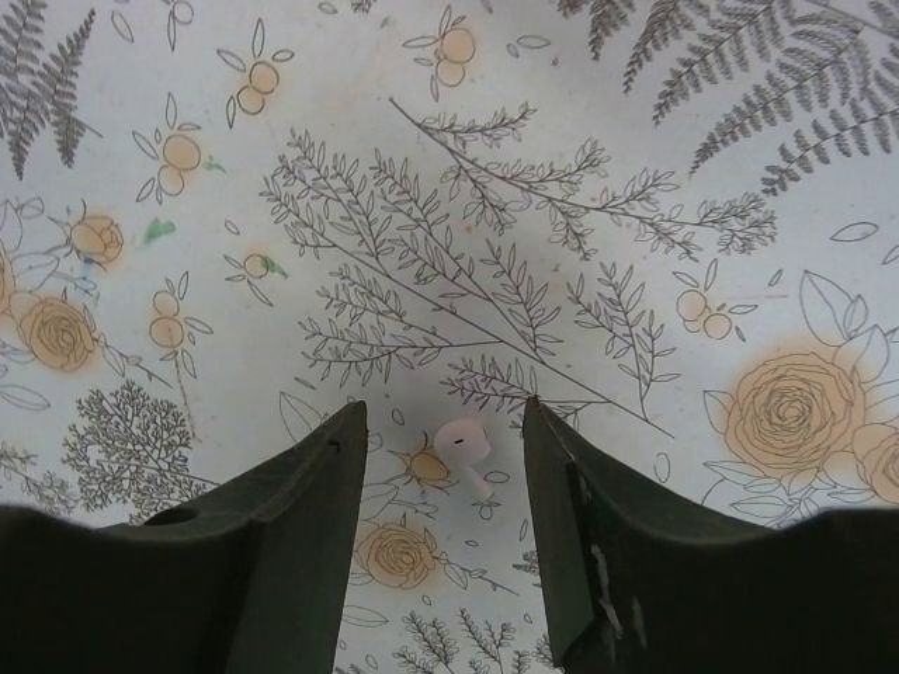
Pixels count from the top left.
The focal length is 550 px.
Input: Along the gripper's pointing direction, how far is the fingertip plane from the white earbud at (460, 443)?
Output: about 0.5 inches
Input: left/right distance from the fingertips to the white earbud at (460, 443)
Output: right: 0.2 inches
